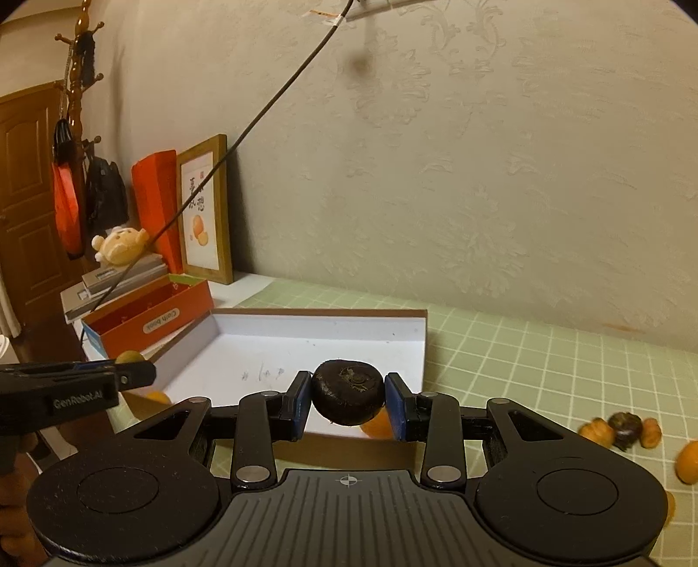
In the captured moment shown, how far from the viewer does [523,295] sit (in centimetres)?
42.8

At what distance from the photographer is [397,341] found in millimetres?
409

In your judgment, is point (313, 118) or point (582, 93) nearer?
point (582, 93)

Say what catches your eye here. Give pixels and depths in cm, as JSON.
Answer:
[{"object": "dark fruit", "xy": [347, 398], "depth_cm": 12.1}]

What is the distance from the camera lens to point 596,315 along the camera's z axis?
14.36 inches

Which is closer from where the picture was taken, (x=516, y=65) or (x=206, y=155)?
(x=516, y=65)

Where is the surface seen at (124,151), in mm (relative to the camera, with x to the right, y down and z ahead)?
(-974, -636, 1043)

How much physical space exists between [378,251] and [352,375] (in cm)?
43.1

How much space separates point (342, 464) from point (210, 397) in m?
0.189

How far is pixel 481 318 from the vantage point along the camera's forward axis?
431 millimetres

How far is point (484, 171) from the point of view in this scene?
0.393m

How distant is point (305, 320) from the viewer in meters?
0.433

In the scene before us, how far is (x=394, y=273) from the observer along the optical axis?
0.544 meters

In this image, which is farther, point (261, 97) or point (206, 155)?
point (206, 155)

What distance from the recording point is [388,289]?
1.847 ft

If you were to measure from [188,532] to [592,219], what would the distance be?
1.530 ft

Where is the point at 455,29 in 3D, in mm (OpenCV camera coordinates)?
(142, -371, 315)

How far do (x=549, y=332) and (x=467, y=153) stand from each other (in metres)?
0.266
